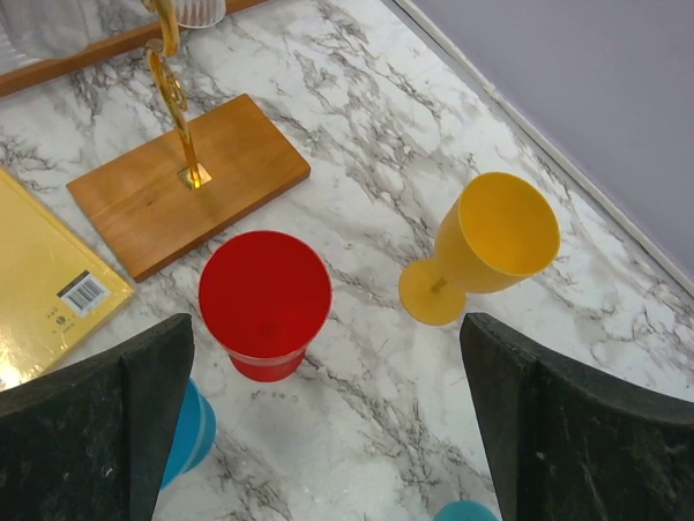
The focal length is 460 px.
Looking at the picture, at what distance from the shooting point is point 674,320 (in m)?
0.529

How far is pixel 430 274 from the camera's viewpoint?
0.488m

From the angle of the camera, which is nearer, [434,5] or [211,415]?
[211,415]

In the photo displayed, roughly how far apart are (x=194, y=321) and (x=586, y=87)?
512 millimetres

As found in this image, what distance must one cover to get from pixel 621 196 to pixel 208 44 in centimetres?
55.3

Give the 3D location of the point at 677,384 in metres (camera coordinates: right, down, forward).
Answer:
(0.368, 0.138, 0.498)

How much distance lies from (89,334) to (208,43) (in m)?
0.371

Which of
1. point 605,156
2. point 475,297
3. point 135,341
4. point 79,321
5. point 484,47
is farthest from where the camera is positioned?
point 484,47

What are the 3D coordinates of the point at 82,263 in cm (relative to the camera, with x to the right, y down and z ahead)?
(-24.4, 0.3, 41.7)

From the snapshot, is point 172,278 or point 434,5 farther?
point 434,5

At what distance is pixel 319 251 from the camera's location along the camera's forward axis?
0.480m

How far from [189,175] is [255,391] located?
22.5 centimetres

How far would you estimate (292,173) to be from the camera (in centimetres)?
48.5

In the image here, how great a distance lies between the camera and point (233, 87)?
53.9cm

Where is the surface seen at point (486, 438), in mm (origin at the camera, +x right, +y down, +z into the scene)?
(39, 49, 125)

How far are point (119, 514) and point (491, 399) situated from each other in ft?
0.306

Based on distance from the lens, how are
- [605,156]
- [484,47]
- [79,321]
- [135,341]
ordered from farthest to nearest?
[484,47], [605,156], [79,321], [135,341]

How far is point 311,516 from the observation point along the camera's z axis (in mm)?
386

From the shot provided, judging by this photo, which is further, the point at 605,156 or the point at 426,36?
the point at 426,36

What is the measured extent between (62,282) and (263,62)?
0.341 meters

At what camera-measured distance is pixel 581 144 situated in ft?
1.904

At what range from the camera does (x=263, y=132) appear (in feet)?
1.632

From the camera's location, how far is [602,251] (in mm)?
548
